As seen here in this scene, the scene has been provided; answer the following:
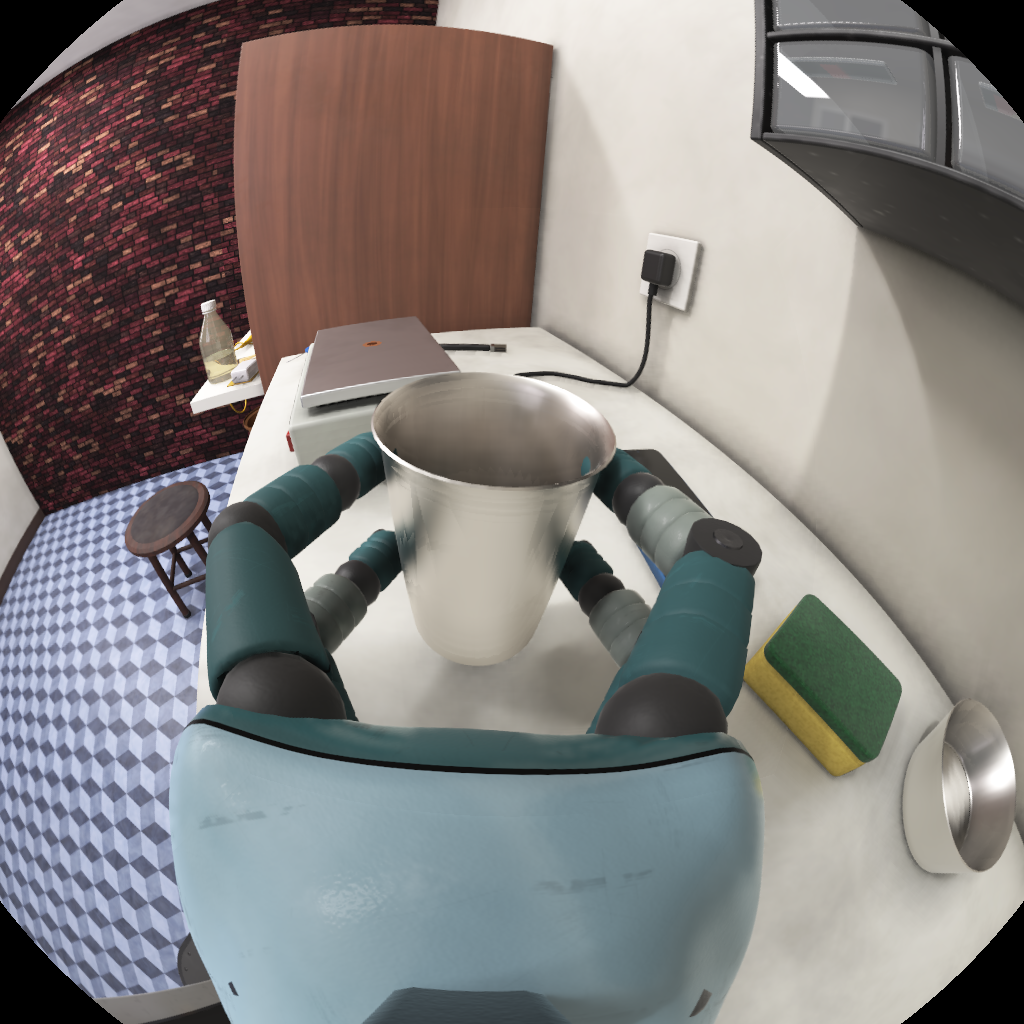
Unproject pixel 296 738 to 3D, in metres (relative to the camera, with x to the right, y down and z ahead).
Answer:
(-0.022, 0.023, 0.031)

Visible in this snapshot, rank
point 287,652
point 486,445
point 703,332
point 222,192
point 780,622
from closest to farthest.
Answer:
point 287,652
point 486,445
point 780,622
point 703,332
point 222,192

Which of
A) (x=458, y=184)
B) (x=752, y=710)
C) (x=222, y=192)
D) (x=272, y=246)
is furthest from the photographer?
(x=222, y=192)

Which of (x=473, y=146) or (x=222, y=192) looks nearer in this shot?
(x=473, y=146)

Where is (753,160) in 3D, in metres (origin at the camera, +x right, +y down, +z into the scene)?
(0.229, -0.333, 0.206)

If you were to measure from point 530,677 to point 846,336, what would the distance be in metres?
0.345

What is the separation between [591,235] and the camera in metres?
0.472

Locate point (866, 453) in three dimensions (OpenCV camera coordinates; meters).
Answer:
(0.287, -0.047, 0.219)

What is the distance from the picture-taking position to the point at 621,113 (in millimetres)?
309

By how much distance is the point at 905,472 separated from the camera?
187 millimetres

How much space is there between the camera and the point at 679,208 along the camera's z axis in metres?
0.315

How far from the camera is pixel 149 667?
81.3 centimetres

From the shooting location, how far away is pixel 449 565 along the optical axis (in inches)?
3.86

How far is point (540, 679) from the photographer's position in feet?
0.582

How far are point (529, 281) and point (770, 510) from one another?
60.5cm

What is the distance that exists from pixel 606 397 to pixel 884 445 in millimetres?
306

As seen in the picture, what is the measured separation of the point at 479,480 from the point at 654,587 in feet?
0.454

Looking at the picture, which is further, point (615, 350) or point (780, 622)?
point (615, 350)

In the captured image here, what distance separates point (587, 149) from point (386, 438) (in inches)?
24.66

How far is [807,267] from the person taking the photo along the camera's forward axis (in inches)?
8.49

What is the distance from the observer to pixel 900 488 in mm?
193

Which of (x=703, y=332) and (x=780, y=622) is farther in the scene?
(x=703, y=332)

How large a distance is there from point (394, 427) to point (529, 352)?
1.596ft
